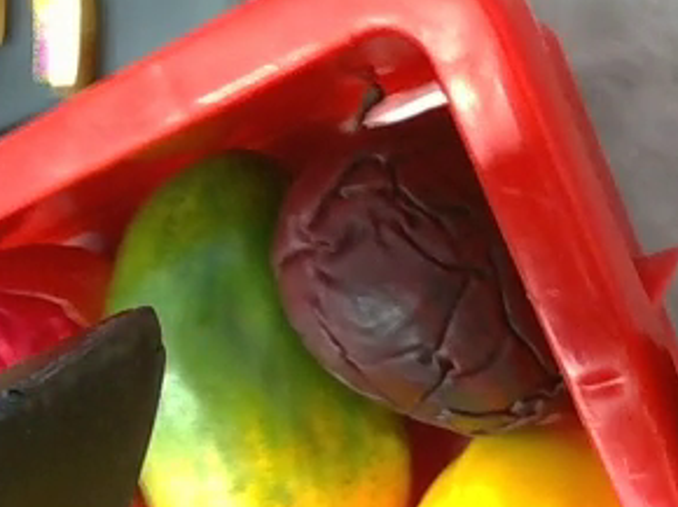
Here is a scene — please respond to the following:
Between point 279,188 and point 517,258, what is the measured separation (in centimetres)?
8.8

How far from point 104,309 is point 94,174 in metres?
0.060

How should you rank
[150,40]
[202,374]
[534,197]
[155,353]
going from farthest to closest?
[150,40] > [202,374] > [155,353] > [534,197]

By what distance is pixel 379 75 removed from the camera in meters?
0.165

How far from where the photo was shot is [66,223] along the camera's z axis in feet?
0.761

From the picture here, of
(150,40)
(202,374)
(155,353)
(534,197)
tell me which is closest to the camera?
(534,197)

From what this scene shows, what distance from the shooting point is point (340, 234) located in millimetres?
169

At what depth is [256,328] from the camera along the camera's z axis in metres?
0.205

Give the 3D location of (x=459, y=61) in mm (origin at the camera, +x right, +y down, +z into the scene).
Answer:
(17, -27, 127)

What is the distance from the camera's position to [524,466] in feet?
0.561

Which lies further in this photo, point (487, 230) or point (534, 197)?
point (487, 230)

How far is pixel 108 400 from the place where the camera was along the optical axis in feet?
0.437

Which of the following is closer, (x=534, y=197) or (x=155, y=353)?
(x=534, y=197)

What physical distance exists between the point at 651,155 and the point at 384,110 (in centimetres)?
6.5

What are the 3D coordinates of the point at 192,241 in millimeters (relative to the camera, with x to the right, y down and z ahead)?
(-31, -3, 206)

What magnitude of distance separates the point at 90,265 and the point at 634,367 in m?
0.161

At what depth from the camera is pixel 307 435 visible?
8.15 inches

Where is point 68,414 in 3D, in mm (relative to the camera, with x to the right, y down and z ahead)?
(-34, 20, 121)

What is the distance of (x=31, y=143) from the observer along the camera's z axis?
6.72 inches

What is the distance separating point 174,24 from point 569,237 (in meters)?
0.155

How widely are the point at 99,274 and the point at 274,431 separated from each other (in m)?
0.073

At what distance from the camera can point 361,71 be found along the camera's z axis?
0.158 m
